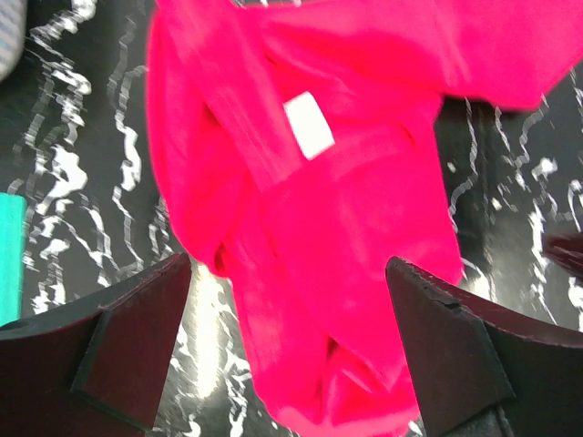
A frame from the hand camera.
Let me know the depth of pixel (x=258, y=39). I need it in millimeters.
245 millimeters
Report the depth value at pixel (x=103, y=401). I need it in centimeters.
8.2 centimeters
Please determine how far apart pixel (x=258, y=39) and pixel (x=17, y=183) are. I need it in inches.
9.1 inches
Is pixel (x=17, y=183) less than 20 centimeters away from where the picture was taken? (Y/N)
N
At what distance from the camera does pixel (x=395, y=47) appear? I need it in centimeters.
25.6 centimeters
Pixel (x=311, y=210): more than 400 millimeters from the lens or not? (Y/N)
N
